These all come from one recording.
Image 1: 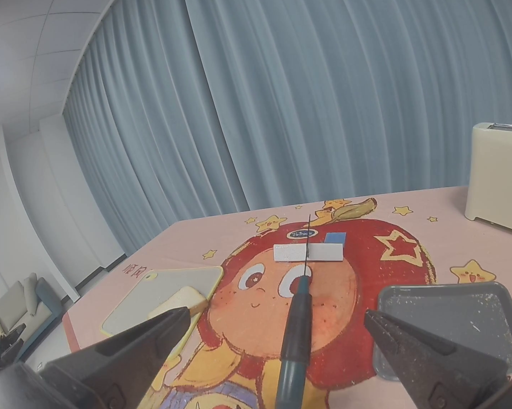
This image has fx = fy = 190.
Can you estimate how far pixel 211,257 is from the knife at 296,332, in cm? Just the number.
30.8
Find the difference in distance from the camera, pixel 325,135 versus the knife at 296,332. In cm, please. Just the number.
70.0
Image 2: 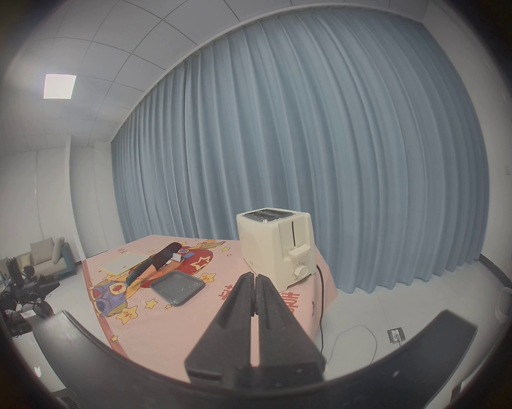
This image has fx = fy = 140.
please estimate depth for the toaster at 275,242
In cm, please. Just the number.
26.3
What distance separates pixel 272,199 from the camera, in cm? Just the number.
102.2
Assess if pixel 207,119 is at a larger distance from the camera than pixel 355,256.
Yep.
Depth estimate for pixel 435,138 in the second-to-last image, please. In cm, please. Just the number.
58.2
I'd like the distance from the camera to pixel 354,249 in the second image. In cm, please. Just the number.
87.3
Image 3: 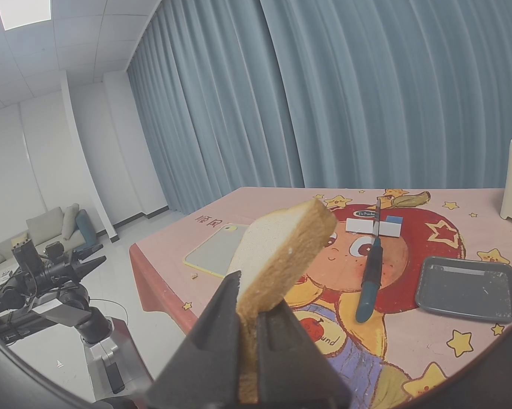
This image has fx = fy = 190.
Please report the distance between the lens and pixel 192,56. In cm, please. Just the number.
142.1
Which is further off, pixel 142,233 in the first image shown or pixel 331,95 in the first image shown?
pixel 142,233 in the first image shown
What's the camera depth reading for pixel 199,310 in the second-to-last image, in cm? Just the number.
23.5
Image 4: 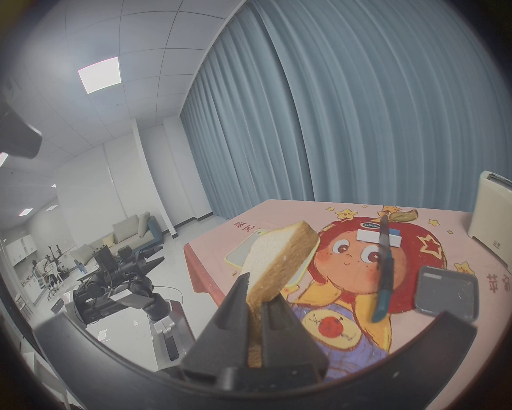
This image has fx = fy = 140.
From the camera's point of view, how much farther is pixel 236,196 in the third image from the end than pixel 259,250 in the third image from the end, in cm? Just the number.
85.5
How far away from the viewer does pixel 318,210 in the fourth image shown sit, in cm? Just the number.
55.4
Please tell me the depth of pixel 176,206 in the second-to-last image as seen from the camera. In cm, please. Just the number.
330.2
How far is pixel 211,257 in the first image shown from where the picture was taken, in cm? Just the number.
40.5
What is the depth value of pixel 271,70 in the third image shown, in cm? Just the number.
102.6
